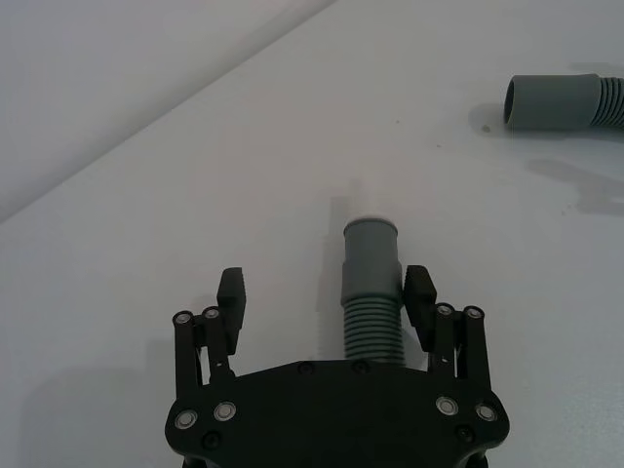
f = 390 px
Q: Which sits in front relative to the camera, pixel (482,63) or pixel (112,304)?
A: Pixel (112,304).
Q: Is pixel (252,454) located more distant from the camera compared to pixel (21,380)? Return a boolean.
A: False
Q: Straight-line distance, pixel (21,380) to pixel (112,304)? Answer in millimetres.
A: 43mm.
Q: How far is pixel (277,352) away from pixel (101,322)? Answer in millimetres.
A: 78mm.
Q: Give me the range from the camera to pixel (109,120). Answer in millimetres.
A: 240mm.
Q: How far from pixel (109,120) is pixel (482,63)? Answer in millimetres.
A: 245mm.
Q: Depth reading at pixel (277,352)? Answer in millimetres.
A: 160mm.
